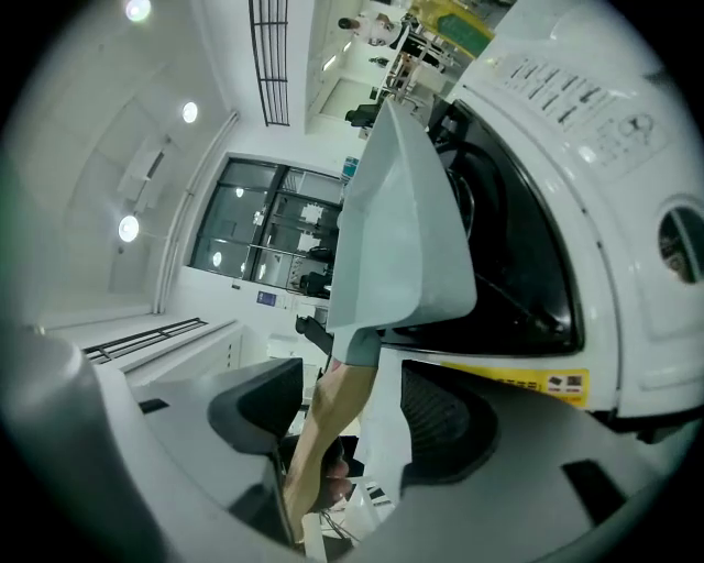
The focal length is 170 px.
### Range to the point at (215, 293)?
Close to 10.9 feet.

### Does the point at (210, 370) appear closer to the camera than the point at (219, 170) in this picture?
Yes.

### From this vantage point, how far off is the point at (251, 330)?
The depth is 11.5 feet.

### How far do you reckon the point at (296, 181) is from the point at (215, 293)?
It comes to 11.3 feet.

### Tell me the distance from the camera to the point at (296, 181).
Approximately 12.7 feet.

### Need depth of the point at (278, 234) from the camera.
About 12.5 feet from the camera.

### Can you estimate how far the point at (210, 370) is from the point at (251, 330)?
They're about 4.2 feet apart.

